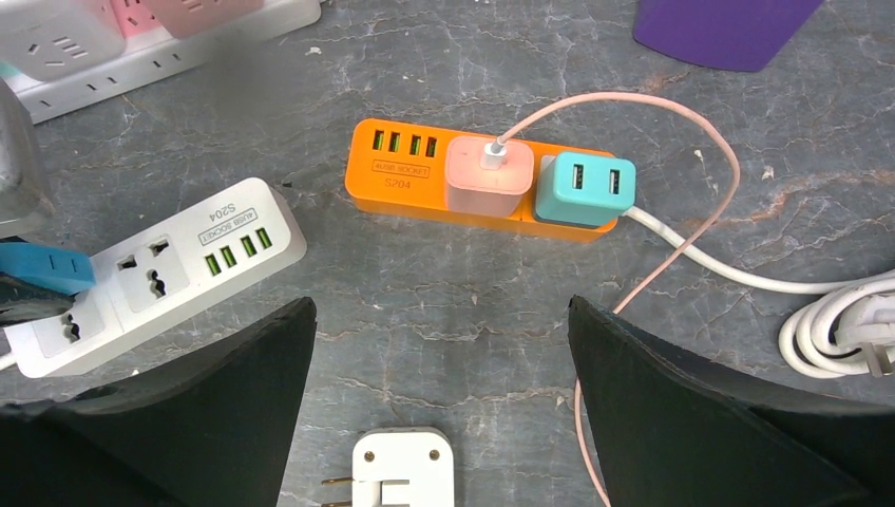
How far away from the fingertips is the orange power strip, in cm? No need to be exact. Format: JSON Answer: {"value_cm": 14}
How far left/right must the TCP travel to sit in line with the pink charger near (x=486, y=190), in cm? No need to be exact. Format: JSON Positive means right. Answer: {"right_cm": 2}
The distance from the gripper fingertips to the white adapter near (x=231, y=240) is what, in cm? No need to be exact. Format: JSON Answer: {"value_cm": 16}
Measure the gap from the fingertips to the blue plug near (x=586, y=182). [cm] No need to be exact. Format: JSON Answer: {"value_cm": 11}
